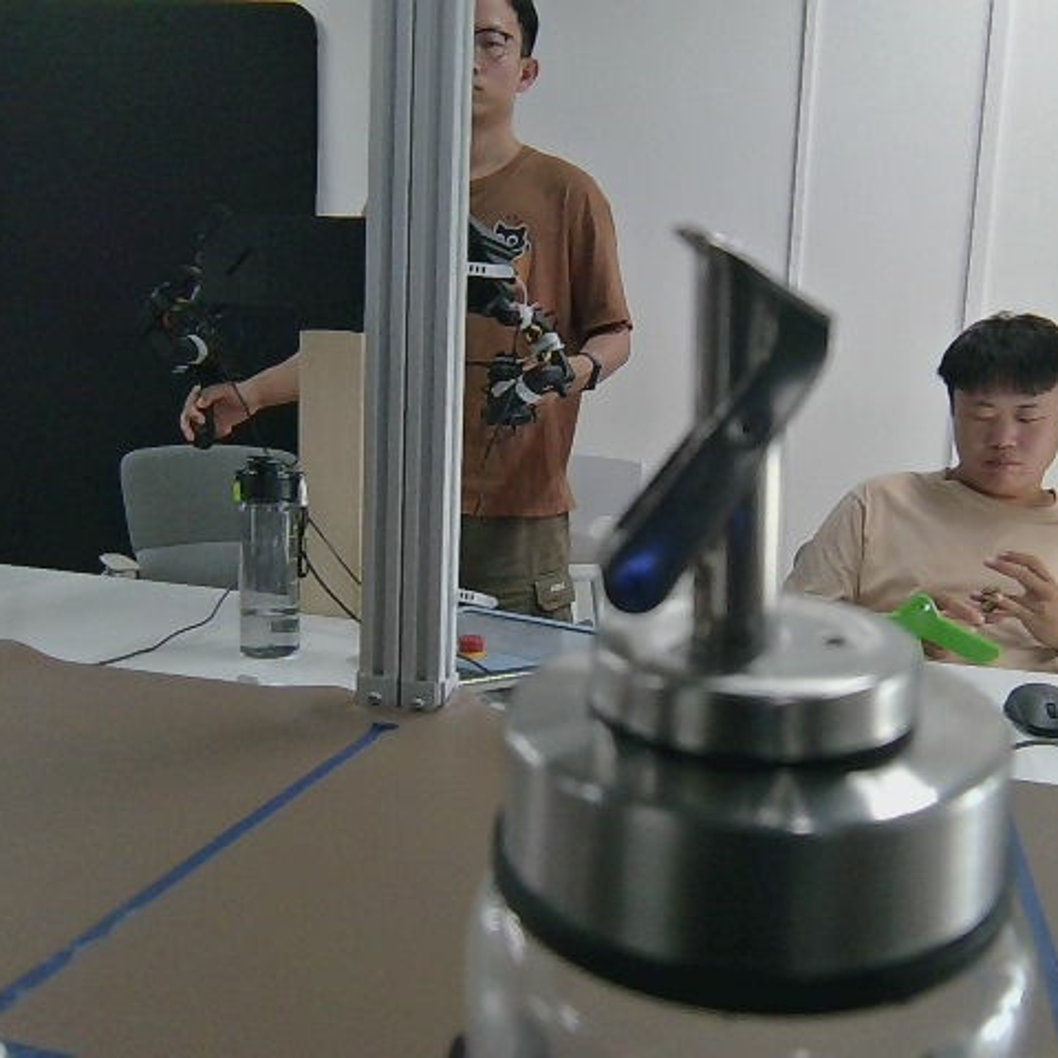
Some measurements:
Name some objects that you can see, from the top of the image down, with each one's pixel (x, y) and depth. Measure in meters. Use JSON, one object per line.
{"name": "black monitor", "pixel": [307, 267], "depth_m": 1.370}
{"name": "clear water bottle", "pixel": [270, 492], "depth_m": 1.189}
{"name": "green plastic object", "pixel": [920, 616], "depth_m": 1.145}

